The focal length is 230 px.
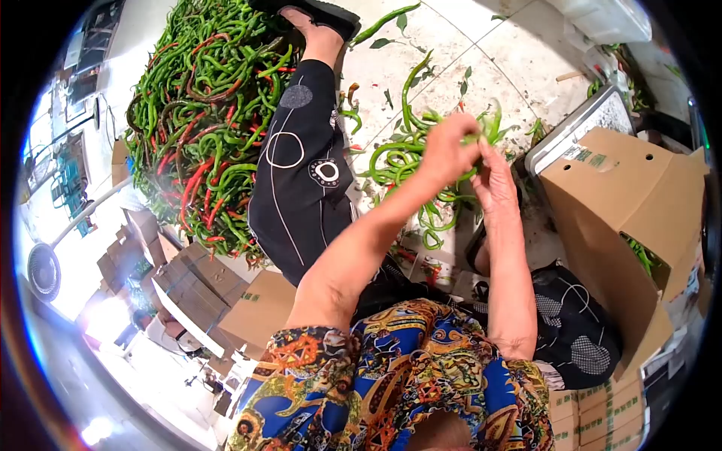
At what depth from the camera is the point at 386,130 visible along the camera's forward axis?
48.6 cm

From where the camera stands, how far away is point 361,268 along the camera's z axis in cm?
31.1

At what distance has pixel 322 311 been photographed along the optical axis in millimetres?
249

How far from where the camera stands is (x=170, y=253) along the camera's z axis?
3.643 feet

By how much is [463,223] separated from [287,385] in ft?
1.683

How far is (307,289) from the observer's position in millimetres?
279

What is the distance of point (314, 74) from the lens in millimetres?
326

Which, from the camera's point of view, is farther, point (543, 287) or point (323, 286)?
point (543, 287)

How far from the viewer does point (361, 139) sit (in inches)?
20.15

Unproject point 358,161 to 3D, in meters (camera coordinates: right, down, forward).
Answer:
(-0.022, -0.161, 0.541)

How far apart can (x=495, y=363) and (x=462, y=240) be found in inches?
15.28

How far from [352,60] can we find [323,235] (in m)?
0.389

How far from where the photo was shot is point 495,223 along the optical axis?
0.316 metres

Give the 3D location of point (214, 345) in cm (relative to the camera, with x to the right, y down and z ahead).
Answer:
(-68.6, 52.8, 76.5)

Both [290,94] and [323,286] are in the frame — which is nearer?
[323,286]

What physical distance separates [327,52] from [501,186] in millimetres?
393

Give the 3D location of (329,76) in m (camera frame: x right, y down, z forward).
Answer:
(-0.069, -0.275, 0.349)

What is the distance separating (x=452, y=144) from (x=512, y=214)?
0.454 feet

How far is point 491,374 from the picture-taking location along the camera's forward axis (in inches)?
7.83

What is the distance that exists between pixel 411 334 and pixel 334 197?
242mm
